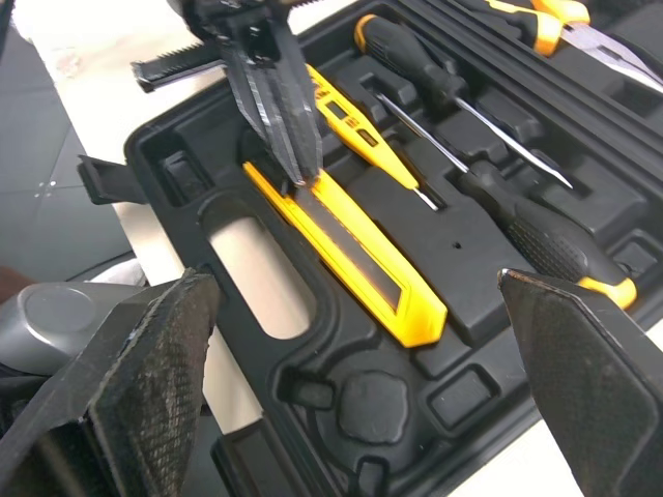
[request] Which lies at a shorter distance from the camera: the surface at x=365, y=480 or the surface at x=549, y=143?
[reply] surface at x=365, y=480
[request] Looking at this photo, what's the depth of the surface at x=462, y=463 in centimeters? Number only.
[reply] 13.0
[request] Where along the depth axis is the surface at x=390, y=236, counting from the camera in centimeters? Number only.
[reply] 18.1
[request] How far away does the surface at x=522, y=120 sit from the point where this was shot in centimeters? Number only.
[reply] 19.8
[request] depth from camera for the surface at x=339, y=473
[centimeters] Number only.
[reply] 14.4
